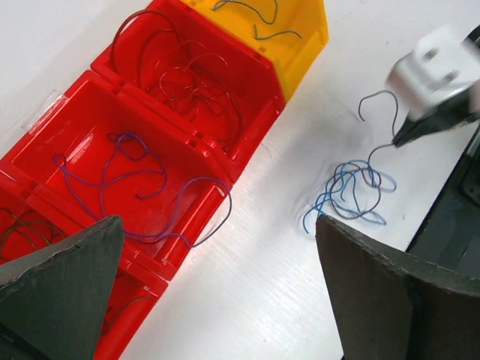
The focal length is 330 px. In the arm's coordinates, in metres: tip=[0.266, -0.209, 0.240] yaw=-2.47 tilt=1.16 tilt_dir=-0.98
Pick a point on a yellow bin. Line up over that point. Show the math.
Yellow bin: pixel (243, 18)
Where the gripper would land: (191, 252)
Offset right in the picture ≈ 0.062 m
Offset up in the picture ≈ 0.315 m
Picture right, in the arm's axes = (cos(yaw), sin(yaw)) = (cos(-2.47), sin(-2.47)) = (-0.783, -0.622)
Picture up, in the arm's axes = (-sin(yaw), cos(yaw)) = (0.622, -0.783)
Move = offset right * picture right + offset up * picture up = 0.062 * (-0.783, -0.622) + 0.315 * (0.622, -0.783) = (0.147, -0.285) m
New position = tip + move = (0.266, -0.209) + (0.147, -0.285) = (0.413, -0.494) m
Length of the move = sqrt(0.147^2 + (-0.285)^2) = 0.321 m
Lined up before the move (within 0.02 m)? 0.321 >= 0.02, so no
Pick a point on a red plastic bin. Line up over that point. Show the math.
Red plastic bin: pixel (252, 82)
Where the gripper would land: (191, 252)
Offset right in the picture ≈ 0.063 m
Offset up in the picture ≈ 0.192 m
Picture right, in the arm's axes = (cos(yaw), sin(yaw)) = (cos(-2.47), sin(-2.47)) = (-0.783, -0.622)
Picture up, in the arm's axes = (-sin(yaw), cos(yaw)) = (0.622, -0.783)
Move = offset right * picture right + offset up * picture up = 0.063 * (-0.783, -0.622) + 0.192 * (0.622, -0.783) = (0.070, -0.190) m
New position = tip + move = (0.266, -0.209) + (0.070, -0.190) = (0.336, -0.399) m
Length of the move = sqrt(0.070^2 + (-0.190)^2) = 0.202 m
Lined up before the move (within 0.02 m)? 0.202 >= 0.02, so no
